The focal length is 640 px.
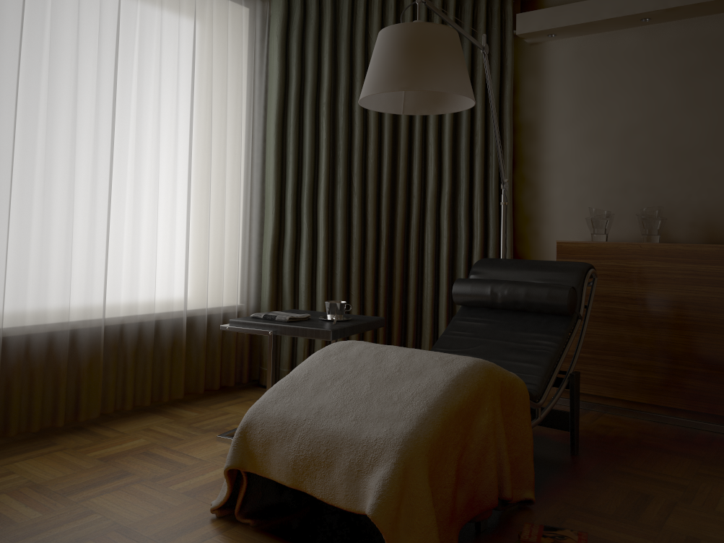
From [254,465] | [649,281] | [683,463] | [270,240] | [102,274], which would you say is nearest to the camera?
[254,465]

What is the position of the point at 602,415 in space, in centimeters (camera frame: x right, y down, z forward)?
(124, 74, 338)

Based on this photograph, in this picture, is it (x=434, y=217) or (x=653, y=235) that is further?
(x=434, y=217)

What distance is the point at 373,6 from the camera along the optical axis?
12.2ft

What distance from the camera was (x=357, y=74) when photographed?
3715mm

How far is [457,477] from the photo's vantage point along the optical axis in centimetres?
191

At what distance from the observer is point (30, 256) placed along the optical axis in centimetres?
270

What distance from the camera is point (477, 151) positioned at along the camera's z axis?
3.87 meters

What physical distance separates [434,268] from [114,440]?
2003mm

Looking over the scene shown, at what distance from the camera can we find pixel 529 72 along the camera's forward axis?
4.03m

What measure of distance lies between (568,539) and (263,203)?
253 centimetres

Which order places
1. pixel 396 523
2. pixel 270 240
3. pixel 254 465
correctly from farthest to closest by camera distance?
pixel 270 240 > pixel 254 465 > pixel 396 523

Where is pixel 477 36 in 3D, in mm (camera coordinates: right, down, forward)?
(719, -1459, 3850)

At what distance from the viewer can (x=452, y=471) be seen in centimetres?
185

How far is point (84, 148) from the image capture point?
2.86 m

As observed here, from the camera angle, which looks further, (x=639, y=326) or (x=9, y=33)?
(x=639, y=326)

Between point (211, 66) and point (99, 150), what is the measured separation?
0.83 meters

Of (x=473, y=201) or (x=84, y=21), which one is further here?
(x=473, y=201)

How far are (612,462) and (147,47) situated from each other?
2.83m

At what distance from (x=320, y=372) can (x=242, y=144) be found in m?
1.92

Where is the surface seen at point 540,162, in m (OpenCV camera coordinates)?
(1.14, -0.70, 4.01)

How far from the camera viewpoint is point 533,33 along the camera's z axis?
12.5ft

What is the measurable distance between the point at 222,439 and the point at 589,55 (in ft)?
9.90
